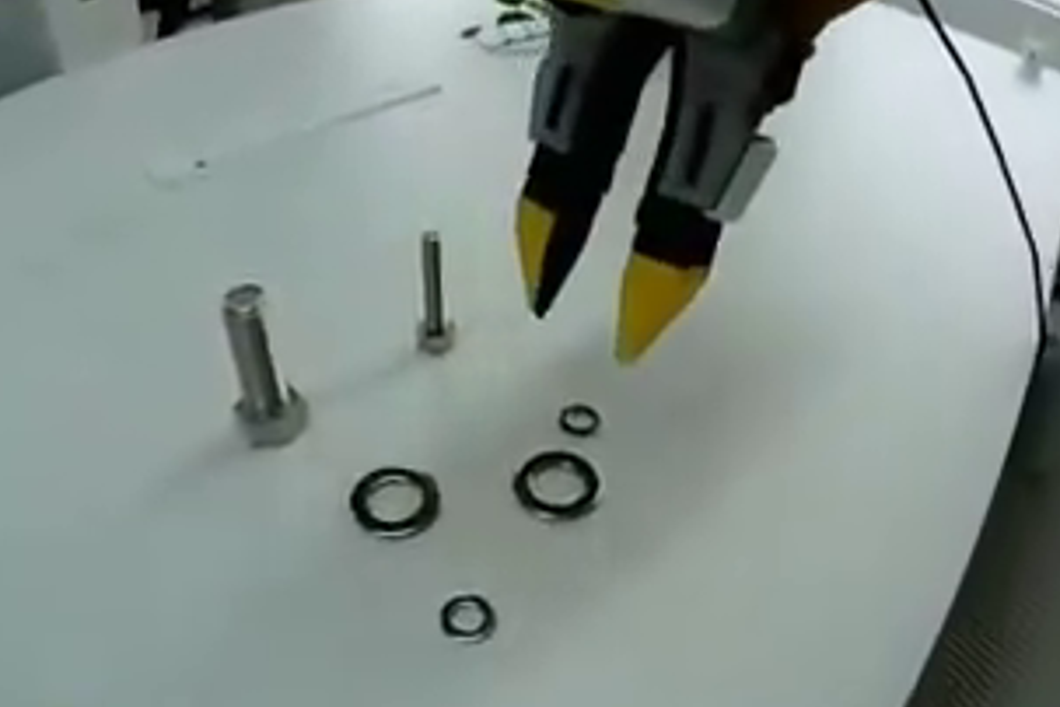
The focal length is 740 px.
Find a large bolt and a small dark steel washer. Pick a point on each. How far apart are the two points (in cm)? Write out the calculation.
Large bolt: at (271, 411), depth: about 29.5 cm
Small dark steel washer: at (379, 481), depth: about 28.6 cm
Gap across the image: about 5.6 cm
Depth gap = 29.5 - 28.6 = 0.9 cm
Distance = sqrt(gap across the image^2 + depth gap^2) = sqrt(5.6^2 + 0.9^2) = 5.7 cm
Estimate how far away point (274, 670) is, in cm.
22.2
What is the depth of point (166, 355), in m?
0.343
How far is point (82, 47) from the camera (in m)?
1.638
